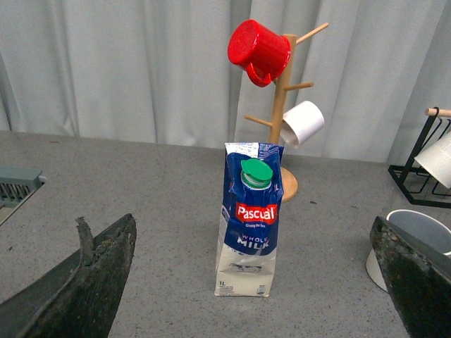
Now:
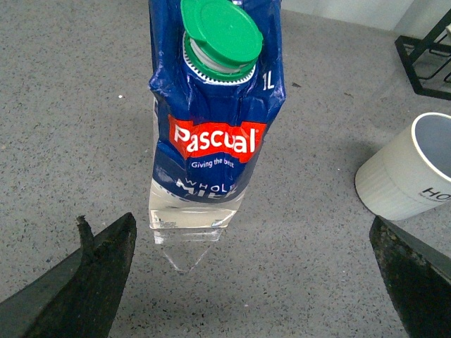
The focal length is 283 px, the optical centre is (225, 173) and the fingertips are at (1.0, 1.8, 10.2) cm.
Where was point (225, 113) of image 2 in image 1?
[259, 202]
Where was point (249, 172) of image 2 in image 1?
[274, 233]
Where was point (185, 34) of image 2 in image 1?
[242, 171]
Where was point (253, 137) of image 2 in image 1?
[272, 211]
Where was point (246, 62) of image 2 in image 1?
[266, 180]
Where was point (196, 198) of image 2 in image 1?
[247, 250]
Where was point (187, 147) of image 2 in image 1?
[244, 216]
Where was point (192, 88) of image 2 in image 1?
[245, 191]
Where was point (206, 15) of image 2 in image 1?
[250, 165]
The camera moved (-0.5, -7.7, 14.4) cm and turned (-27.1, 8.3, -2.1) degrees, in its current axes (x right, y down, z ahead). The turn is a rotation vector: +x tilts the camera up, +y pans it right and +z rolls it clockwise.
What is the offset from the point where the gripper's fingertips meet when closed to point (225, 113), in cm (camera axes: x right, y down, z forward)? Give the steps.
Match in image 1: (259, 202)
Lens distortion: small
Corrected for the turn = (259, 202) rotated by (27.1, -8.3, 2.1) degrees = (219, 64)
Shift in y = 64 - 113 = -49 px
Pixels from centre = 64 - 173 = -109 px
Depth = (focal length * move down - pixels from centre * move ahead) / shift = (283 * (-7.7) - (-109) * 14.4) / (-49) = (-2179.1 - (-1569.6)) / (-49) = -609.5 / (-49) = 12.4 cm
Right of the camera = (x - centre x) * depth / focal length = (225 - 225) * 12.4 / 283 = 0.0 cm
Down from the camera = (y - centre y) * depth / focal length = (113 - 173) * 12.4 / 283 = -2.6 cm
Offset = (right, down, depth) - fingertips = (0.0, -2.6, 12.4) - (1.0, 1.8, 10.2) = (-1.0, -4.4, 2.2) cm
Would the fingertips close on that exact spot? no
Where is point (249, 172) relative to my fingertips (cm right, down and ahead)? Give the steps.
Match in image 1: (274, 233)
Lens distortion: small
Corrected for the turn = (274, 233) rotated by (27.1, -8.3, 2.1) degrees = (232, 97)
Shift in y = 97 - 172 = -75 px
Pixels from centre = 97 - 173 = -76 px
Depth = (focal length * move down - pixels from centre * move ahead) / shift = (283 * (-7.7) - (-76) * 14.4) / (-75) = (-2179.1 - (-1094.4)) / (-75) = -1084.7 / (-75) = 14.5 cm
Right of the camera = (x - centre x) * depth / focal length = (249 - 225) * 14.5 / 283 = 1.2 cm
Down from the camera = (y - centre y) * depth / focal length = (172 - 173) * 14.5 / 283 = -0.1 cm
Offset = (right, down, depth) - fingertips = (1.2, -0.1, 14.5) - (1.0, 1.8, 10.2) = (0.2, -1.9, 4.3) cm
Would the fingertips close on that exact spot? no
